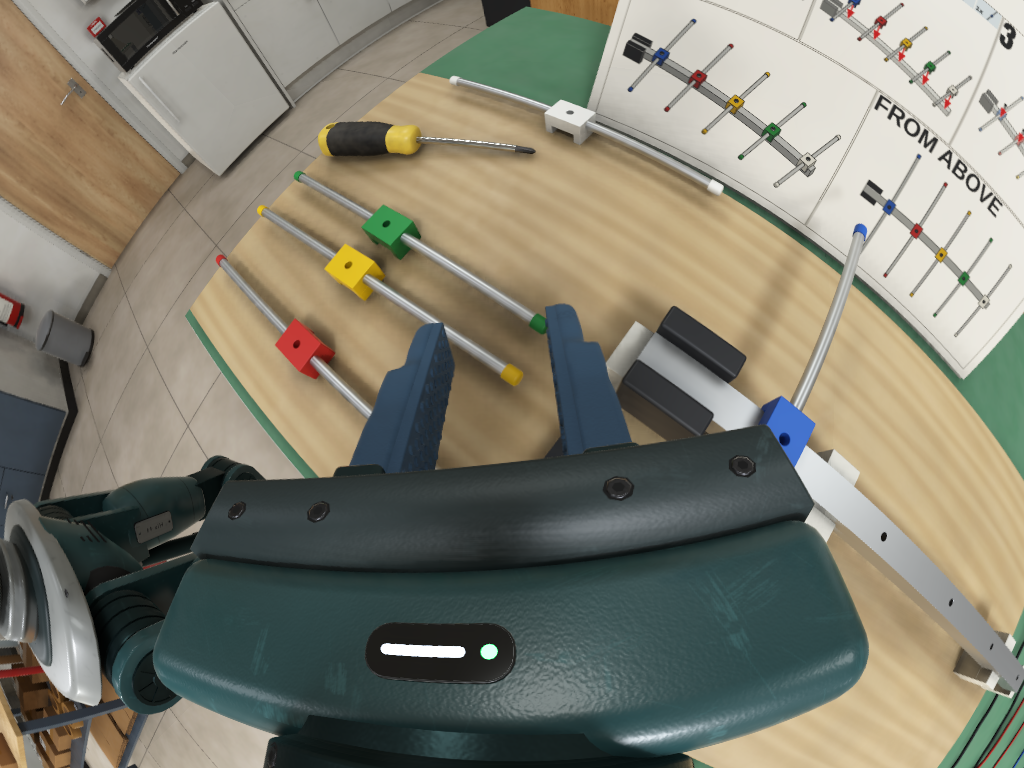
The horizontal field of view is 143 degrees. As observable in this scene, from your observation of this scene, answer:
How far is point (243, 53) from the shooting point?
123.9 centimetres

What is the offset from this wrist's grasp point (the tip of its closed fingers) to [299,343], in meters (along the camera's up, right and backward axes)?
(0.010, -0.142, -0.105)

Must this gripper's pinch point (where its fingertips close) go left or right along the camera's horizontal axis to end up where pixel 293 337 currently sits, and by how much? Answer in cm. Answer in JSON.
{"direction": "left", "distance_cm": 14.4}

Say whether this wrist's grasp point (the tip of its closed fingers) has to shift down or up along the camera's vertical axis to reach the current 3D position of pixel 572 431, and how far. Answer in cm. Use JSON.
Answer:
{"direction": "down", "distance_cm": 2.8}

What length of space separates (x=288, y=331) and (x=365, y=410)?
3.47 inches

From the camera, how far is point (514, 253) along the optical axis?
0.270m

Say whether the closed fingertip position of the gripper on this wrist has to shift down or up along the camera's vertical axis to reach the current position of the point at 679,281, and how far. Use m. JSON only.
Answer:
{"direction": "up", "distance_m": 0.050}

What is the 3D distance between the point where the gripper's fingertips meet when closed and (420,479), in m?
0.091

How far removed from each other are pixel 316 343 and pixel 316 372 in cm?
2.3

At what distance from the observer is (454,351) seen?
10.11 inches

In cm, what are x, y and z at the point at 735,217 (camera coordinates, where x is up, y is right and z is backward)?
(12.4, 16.7, -25.8)

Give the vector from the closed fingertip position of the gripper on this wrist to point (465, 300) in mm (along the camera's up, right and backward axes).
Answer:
(37, -25, -114)

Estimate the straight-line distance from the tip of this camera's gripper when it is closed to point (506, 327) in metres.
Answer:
0.106

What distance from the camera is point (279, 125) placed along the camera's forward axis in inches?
67.44

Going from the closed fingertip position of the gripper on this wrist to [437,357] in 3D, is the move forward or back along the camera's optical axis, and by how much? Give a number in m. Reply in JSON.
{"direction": "back", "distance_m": 0.020}

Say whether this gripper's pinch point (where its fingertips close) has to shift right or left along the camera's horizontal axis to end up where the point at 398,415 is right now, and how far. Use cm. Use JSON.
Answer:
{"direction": "left", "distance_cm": 2.4}

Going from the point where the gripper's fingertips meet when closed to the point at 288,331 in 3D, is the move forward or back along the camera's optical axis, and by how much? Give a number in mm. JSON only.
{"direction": "forward", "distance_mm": 103}

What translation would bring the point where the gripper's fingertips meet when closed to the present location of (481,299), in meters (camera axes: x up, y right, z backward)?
(0.038, -0.015, -0.112)

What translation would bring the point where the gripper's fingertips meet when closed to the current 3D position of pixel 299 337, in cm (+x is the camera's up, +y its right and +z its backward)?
(1.4, -13.9, -10.0)

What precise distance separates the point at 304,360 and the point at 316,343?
14 millimetres
